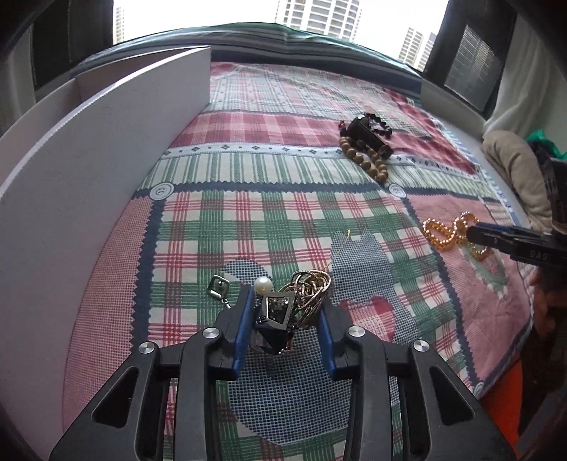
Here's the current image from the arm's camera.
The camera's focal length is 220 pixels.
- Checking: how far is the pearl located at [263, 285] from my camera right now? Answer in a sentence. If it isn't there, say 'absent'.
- The camera is 126 mm from the pearl located at [263, 285].
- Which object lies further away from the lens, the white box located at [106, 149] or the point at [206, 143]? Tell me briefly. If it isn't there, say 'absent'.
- The point at [206, 143].
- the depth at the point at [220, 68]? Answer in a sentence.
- It's about 402 mm away.
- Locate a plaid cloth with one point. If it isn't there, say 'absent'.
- [269, 212]
